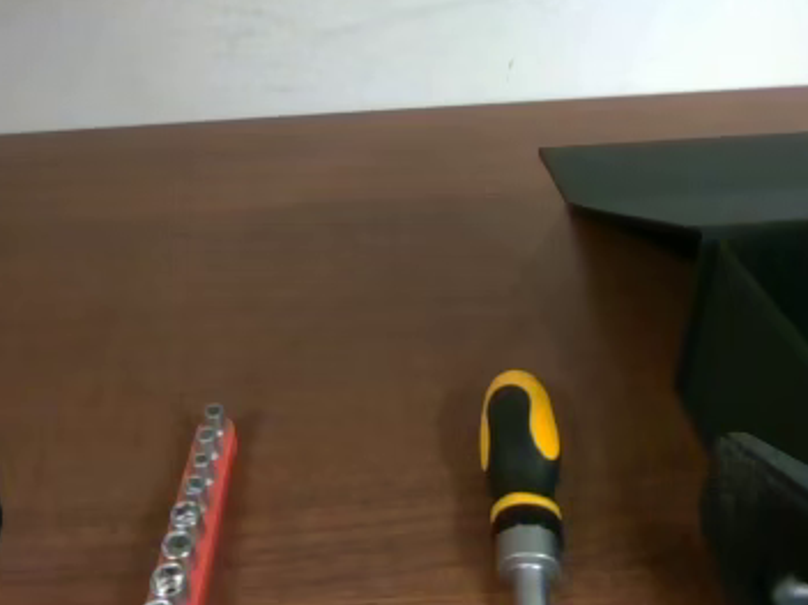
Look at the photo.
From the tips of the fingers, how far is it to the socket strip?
7.5 in
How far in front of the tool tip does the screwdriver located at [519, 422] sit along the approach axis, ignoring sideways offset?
6.0 in
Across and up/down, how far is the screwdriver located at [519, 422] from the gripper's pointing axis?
Right 2.5 in, down 5.0 in
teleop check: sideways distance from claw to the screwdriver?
Right 2.5 in
